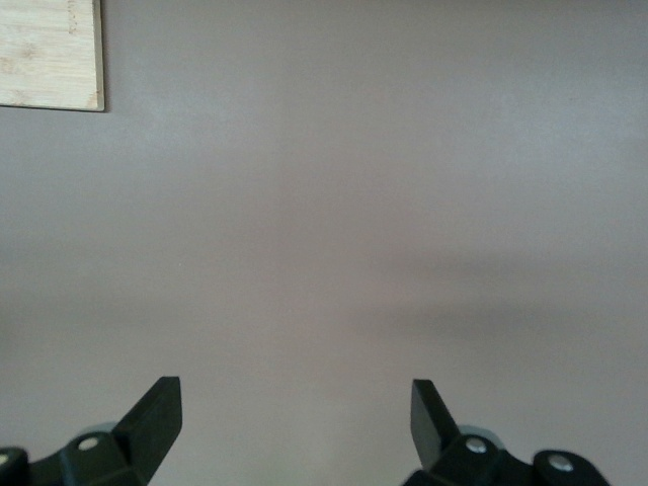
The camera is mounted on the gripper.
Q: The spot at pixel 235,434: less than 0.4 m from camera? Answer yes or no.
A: no
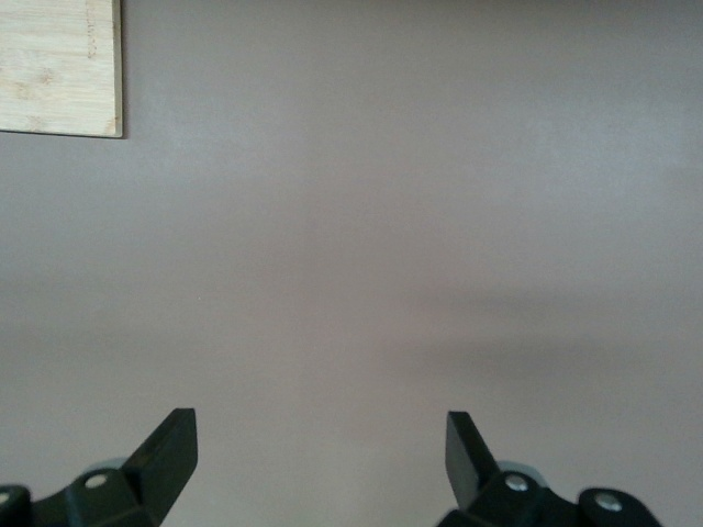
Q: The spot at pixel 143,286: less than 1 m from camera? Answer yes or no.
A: yes
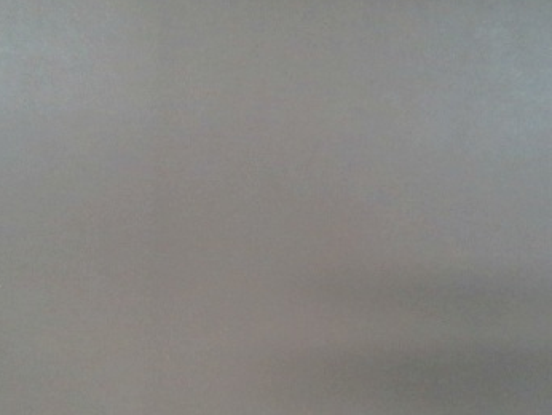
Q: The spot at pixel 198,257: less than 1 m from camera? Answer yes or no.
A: yes
